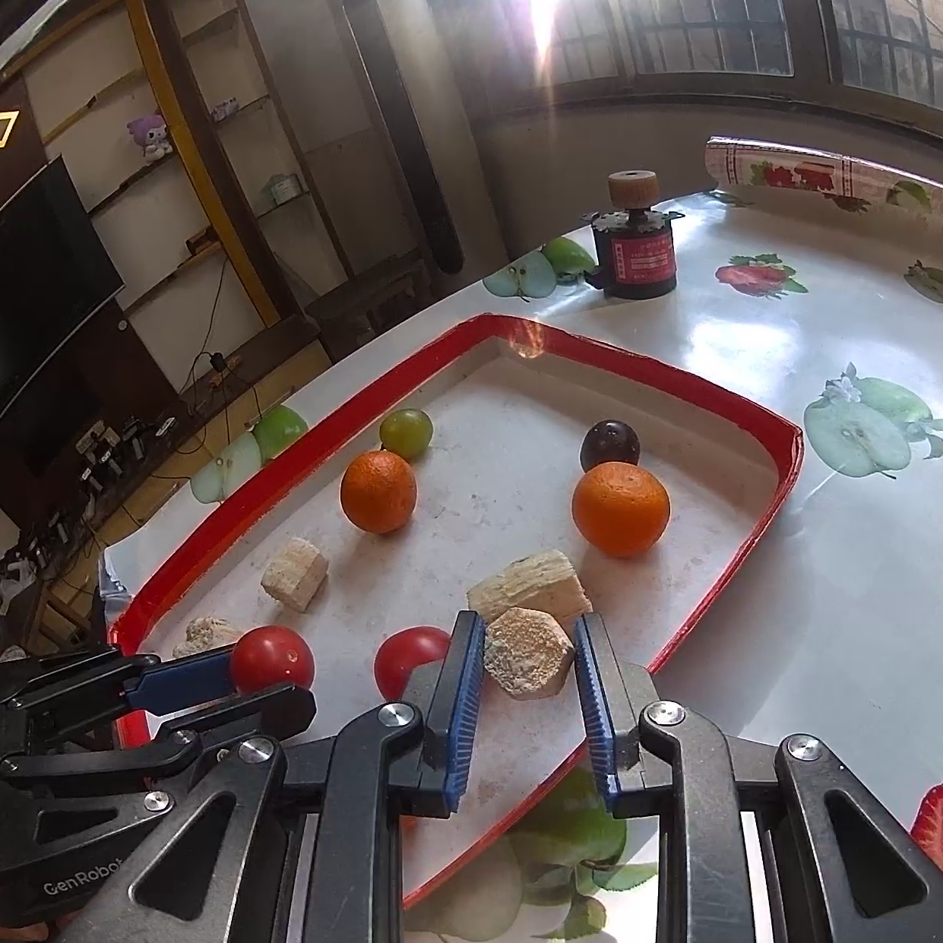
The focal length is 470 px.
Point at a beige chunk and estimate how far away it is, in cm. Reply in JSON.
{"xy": [528, 652], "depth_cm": 11.8}
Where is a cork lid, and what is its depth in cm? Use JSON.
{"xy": [634, 189], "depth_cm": 25.1}
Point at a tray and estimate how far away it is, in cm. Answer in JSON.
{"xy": [511, 394], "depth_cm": 25.8}
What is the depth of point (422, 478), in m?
0.231
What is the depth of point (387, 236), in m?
1.711
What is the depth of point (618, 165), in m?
1.272
